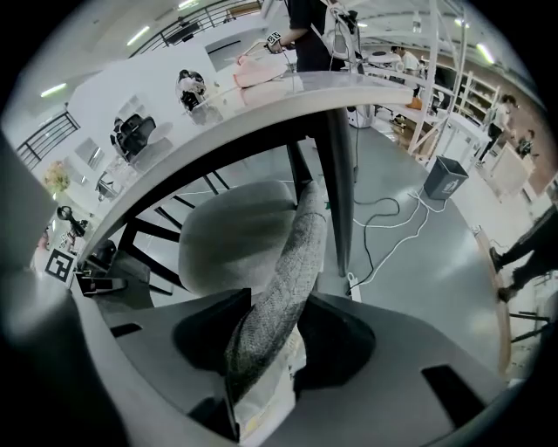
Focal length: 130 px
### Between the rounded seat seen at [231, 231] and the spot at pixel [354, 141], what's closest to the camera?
The rounded seat seen at [231, 231], by the look of it.

